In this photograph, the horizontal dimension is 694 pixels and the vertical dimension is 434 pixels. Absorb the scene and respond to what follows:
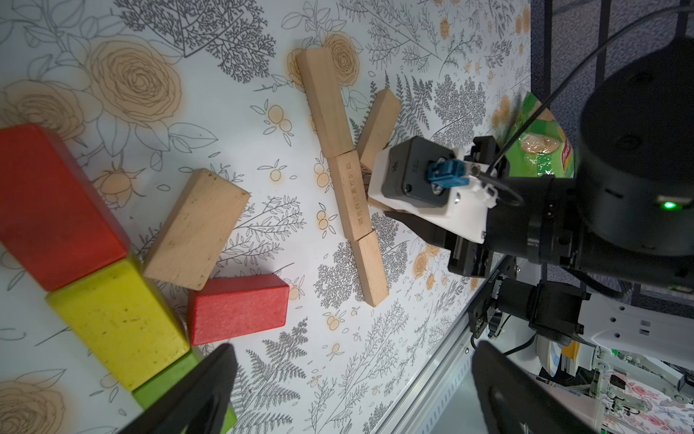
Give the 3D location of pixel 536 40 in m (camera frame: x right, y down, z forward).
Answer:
(0.402, -0.354, 0.524)

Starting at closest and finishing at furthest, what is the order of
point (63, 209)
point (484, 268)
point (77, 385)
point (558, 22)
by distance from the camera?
1. point (63, 209)
2. point (77, 385)
3. point (484, 268)
4. point (558, 22)

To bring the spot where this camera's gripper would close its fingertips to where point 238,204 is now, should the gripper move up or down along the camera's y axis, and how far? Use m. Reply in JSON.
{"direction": "up", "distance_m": 0.057}

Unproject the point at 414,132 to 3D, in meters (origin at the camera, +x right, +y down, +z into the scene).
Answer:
(0.075, -0.091, 0.286)

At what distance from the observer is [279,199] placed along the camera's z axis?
191 mm

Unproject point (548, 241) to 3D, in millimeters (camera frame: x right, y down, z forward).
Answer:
(130, 16, 160)

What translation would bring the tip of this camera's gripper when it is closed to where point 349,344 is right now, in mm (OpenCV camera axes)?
(-1, 77, 161)

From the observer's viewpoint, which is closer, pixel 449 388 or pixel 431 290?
pixel 431 290

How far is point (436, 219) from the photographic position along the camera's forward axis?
0.16 meters

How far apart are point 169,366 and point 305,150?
0.16 metres

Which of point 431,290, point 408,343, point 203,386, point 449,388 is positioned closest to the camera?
point 203,386

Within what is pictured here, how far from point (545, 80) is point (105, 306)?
2.536 feet

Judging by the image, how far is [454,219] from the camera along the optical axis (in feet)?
0.53

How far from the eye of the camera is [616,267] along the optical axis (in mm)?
140

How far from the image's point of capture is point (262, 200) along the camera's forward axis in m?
0.18

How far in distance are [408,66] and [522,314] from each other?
1.451ft

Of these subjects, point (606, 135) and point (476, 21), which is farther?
point (476, 21)

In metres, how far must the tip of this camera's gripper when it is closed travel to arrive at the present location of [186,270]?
0.10

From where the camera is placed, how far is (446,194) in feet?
0.47

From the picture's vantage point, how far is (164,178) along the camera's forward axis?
5.70 inches

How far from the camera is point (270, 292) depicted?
6.48 inches

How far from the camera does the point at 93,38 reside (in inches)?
4.77

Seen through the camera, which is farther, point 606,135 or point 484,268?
point 484,268

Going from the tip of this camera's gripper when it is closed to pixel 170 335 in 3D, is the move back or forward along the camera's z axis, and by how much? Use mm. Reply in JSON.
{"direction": "forward", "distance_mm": 35}

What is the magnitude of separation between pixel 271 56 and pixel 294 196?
0.10 m

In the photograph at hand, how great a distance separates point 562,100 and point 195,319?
0.75m

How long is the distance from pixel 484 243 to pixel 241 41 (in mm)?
221
